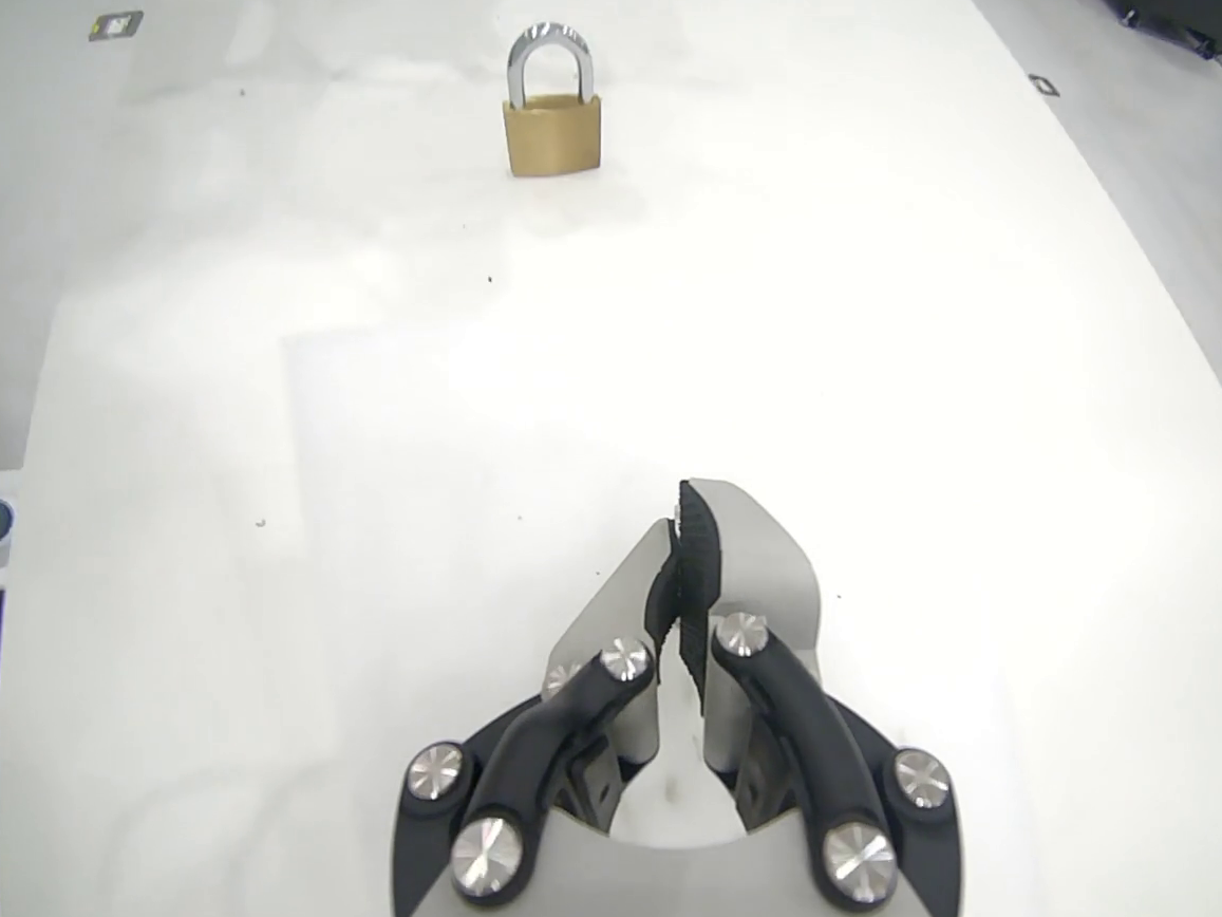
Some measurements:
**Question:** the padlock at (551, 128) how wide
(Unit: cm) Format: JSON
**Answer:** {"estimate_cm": 4.3}

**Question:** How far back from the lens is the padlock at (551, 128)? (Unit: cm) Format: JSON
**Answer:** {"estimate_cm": 23.2}

